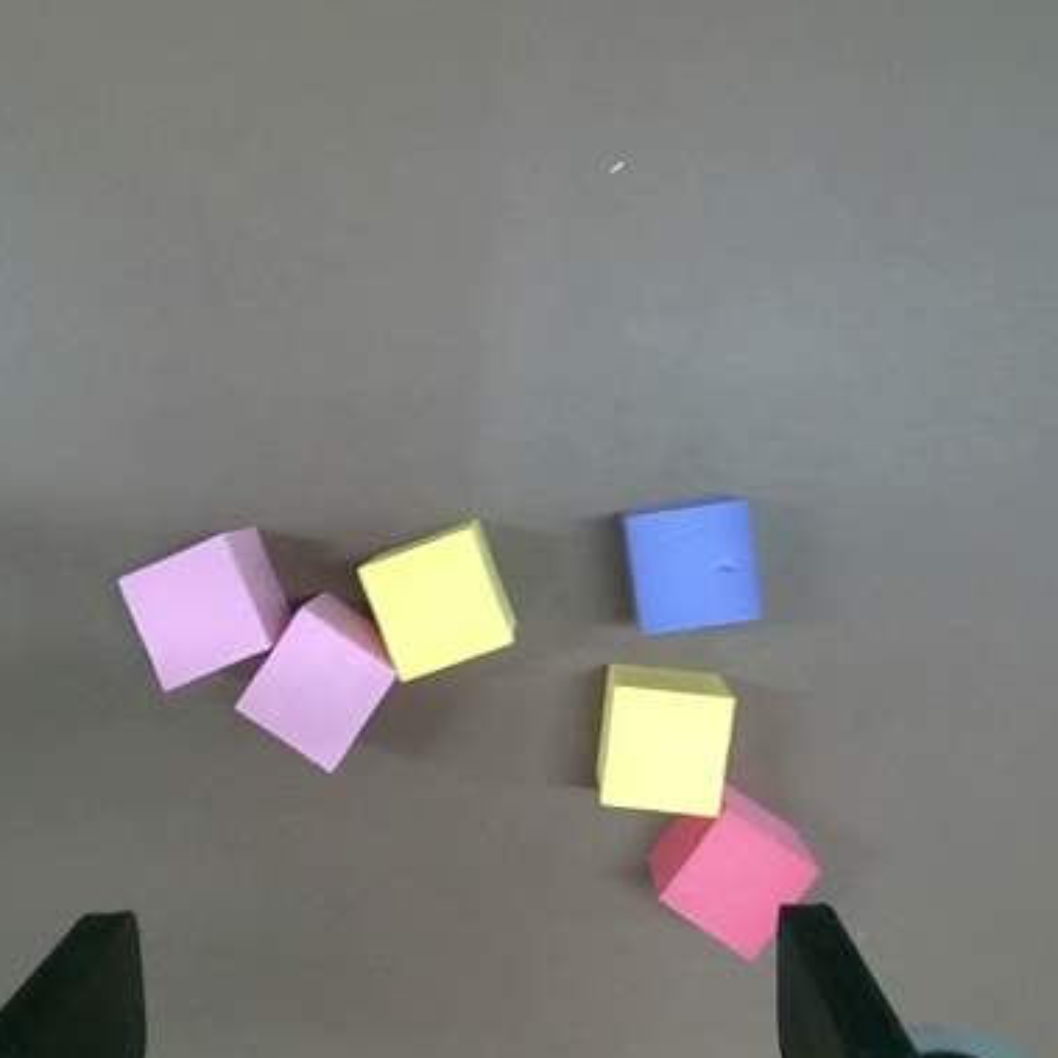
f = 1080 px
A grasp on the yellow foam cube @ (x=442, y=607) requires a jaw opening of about 6.6 cm.
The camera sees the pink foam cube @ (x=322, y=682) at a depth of 54.7 cm.
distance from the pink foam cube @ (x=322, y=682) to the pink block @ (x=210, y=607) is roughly 6.7 cm
